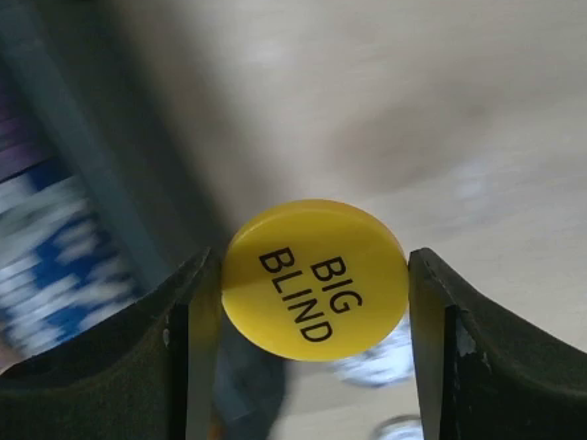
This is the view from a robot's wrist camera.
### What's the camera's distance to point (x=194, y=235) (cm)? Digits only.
19.0

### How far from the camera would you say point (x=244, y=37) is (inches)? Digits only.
7.3

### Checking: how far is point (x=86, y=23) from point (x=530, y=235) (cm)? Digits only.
15.6

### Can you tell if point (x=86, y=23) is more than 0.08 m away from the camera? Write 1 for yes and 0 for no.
1

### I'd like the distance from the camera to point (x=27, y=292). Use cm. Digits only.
16.3

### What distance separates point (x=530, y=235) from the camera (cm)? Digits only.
19.2

